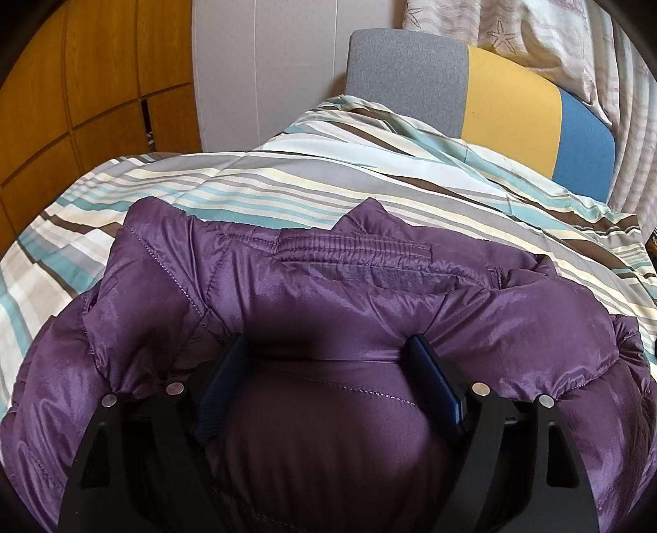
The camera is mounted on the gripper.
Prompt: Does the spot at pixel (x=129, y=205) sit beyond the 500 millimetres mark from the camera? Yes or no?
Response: No.

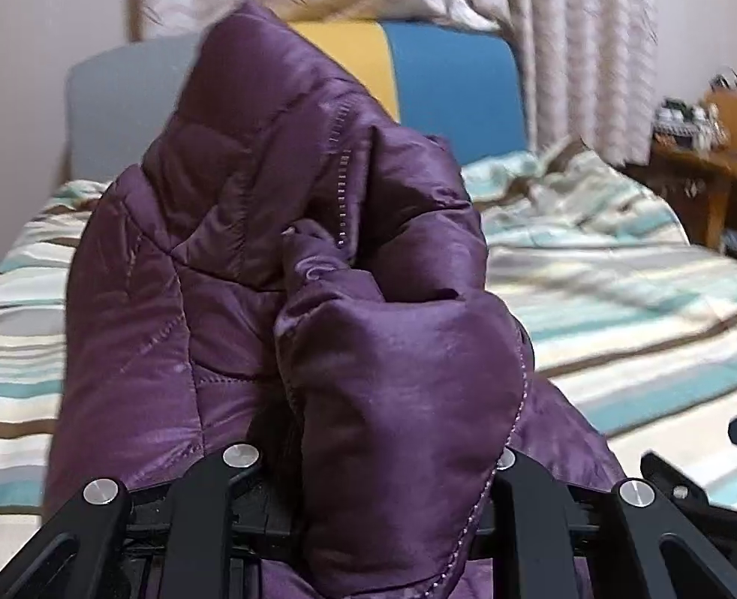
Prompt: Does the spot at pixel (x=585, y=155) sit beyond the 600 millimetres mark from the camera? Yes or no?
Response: Yes.

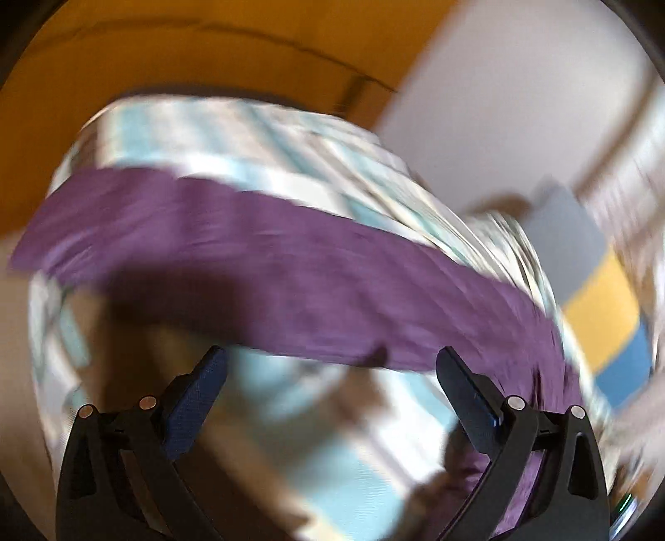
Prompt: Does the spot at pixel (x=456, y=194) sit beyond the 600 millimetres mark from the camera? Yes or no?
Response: Yes.

